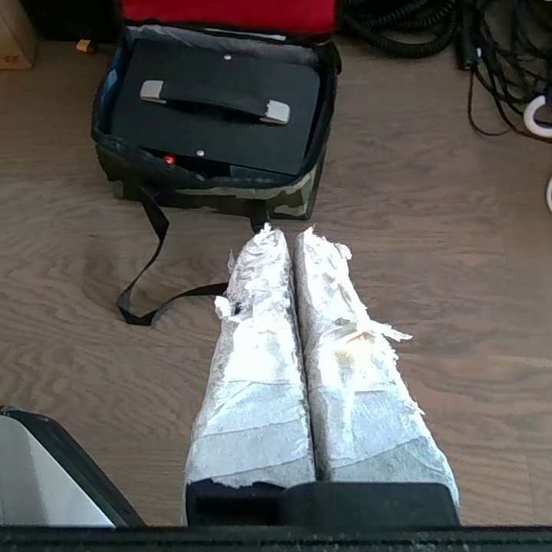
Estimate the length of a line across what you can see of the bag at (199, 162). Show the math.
Physical size ≈ 28.6 cm
Opposite edges: (100, 162), (323, 162)
Apparent size = 323 - 100 = 223 px
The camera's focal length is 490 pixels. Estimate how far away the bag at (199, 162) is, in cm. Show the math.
Distance from the camera = focal length * physical size / apparent size = 490 * 28.6 / 223 = 62.8 cm
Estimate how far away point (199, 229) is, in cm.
74.6
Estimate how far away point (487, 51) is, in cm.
81.1
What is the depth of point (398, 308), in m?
0.705
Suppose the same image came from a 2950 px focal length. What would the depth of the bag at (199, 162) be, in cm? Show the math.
Distance from the camera = focal length * physical size / apparent size = 2950 * 28.6 / 223 = 378.3 cm
